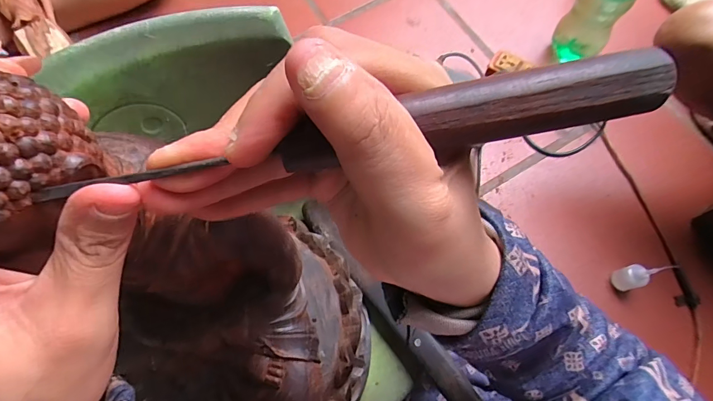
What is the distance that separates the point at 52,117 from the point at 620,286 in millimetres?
774

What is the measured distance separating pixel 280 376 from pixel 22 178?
7.53 inches

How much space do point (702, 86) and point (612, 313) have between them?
0.395 meters

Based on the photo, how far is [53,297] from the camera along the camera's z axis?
0.124 meters

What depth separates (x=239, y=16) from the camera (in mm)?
290

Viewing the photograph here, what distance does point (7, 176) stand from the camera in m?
0.109

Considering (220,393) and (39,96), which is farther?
(220,393)

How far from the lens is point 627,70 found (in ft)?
0.376

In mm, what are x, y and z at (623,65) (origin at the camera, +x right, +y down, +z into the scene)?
(77, -39, 115)

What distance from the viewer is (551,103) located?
0.114 meters

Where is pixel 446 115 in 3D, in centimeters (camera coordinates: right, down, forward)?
(2.5, -2.4, 11.3)

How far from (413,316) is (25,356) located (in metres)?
0.137

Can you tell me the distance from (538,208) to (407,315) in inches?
24.83

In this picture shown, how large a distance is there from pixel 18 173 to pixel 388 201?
10.3 centimetres

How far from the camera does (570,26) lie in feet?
2.421

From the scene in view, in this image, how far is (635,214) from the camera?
0.685m

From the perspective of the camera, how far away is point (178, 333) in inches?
10.13

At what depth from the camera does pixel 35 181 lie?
116mm

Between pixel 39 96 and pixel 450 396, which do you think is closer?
pixel 39 96

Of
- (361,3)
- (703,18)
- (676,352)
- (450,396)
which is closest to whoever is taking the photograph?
(450,396)

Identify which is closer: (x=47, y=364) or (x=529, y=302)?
(x=47, y=364)

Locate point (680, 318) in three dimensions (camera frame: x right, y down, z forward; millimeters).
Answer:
(532, 194, 657)

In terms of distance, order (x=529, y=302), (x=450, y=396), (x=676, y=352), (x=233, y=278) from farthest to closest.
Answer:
(x=676, y=352) → (x=450, y=396) → (x=233, y=278) → (x=529, y=302)
